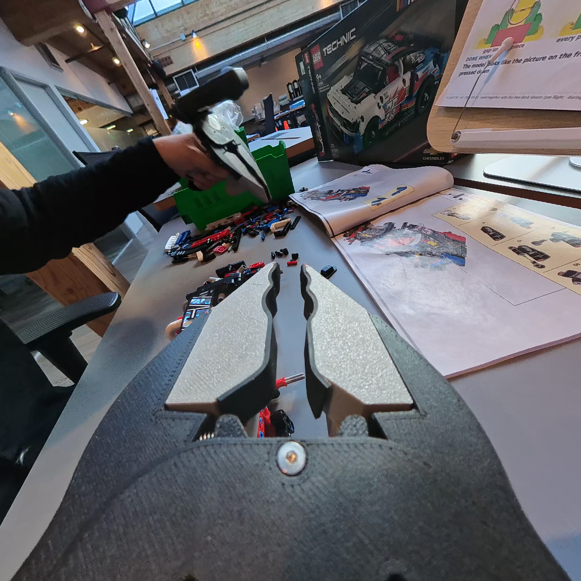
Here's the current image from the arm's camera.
(1) What's the camera depth reading for the instruction booklet @ (471, 298)? No need to be exact.
Solution: 0.20 metres
(2) From the camera, how far is the set box @ (377, 94)? No need to be exact.
Solution: 0.49 metres
(3) How far apart are the set box @ (377, 94) and the instruction booklet @ (471, 298) in real space, point to point? No need to be exact.
Solution: 0.50 metres
(4) Find the distance between the grey table @ (291, 339) and the camera. No need to be exact.
Solution: 0.24 metres
(5) Report the depth value at the green bin @ (220, 201). No need to be exact.
Solution: 0.59 metres
